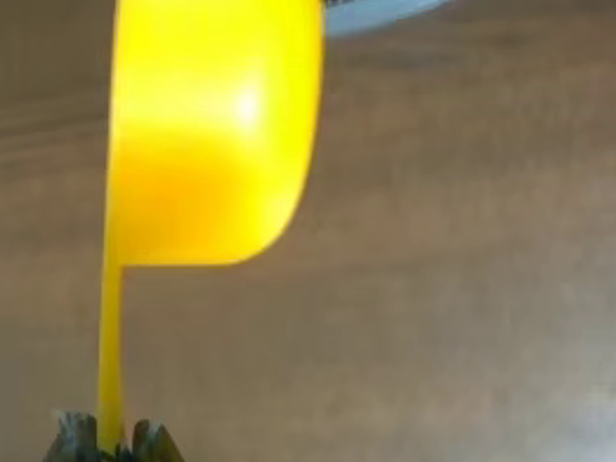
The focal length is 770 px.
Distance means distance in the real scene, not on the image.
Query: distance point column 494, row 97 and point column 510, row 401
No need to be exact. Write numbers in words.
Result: sixteen centimetres
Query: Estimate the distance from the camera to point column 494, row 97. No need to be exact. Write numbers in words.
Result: forty-three centimetres
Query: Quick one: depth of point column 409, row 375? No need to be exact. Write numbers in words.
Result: forty-three centimetres
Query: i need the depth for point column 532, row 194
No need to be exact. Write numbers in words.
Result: forty-three centimetres
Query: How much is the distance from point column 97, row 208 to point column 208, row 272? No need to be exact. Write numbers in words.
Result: eight centimetres
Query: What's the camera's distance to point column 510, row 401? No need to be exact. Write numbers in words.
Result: forty-three centimetres
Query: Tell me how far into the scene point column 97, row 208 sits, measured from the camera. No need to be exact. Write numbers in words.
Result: forty-four centimetres
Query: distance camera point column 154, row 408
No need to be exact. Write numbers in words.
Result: forty-four centimetres
